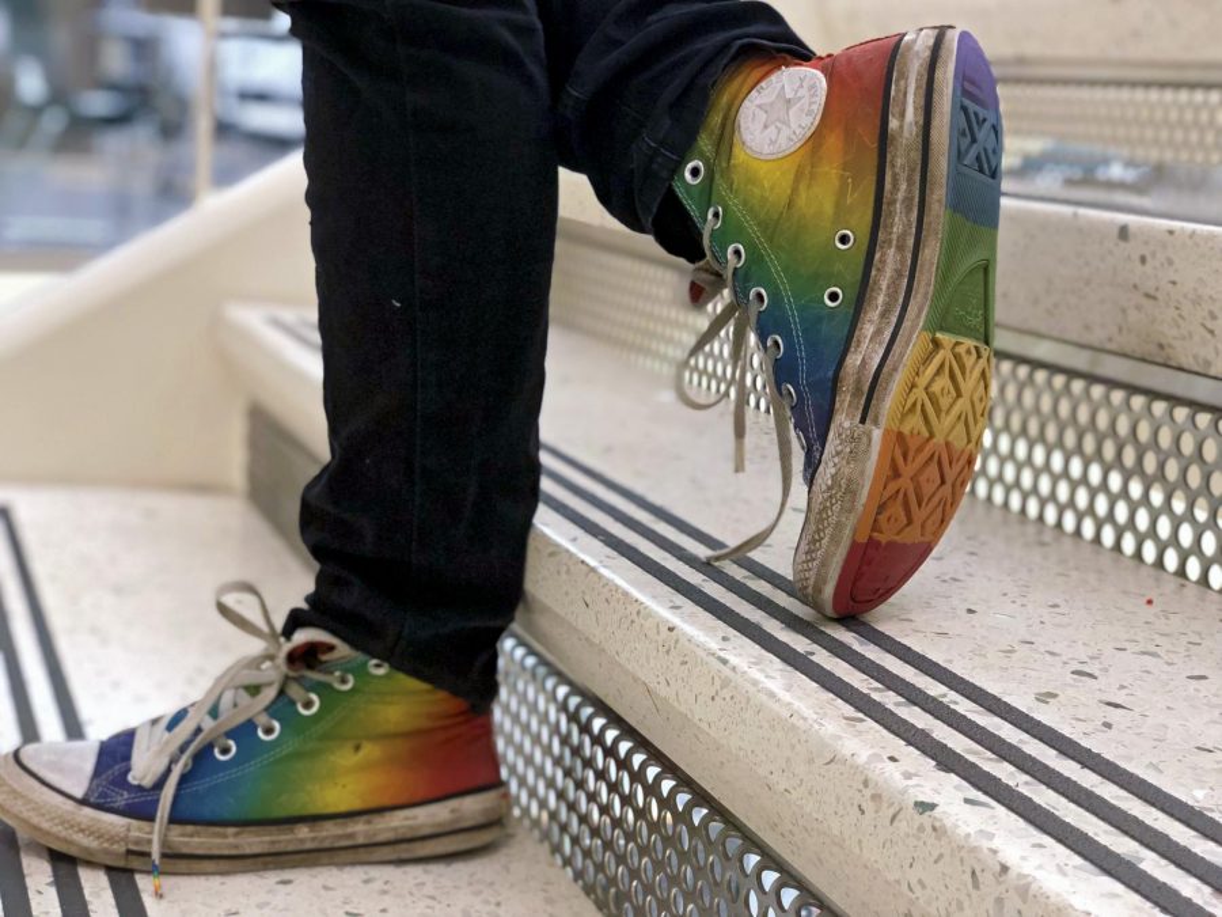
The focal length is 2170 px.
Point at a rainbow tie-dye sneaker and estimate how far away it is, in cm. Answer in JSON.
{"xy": [856, 288], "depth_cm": 101.3}
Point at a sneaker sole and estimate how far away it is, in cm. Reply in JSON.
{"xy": [913, 337], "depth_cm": 99.6}
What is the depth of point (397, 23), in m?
1.07
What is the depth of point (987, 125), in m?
1.01
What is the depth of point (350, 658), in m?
1.21
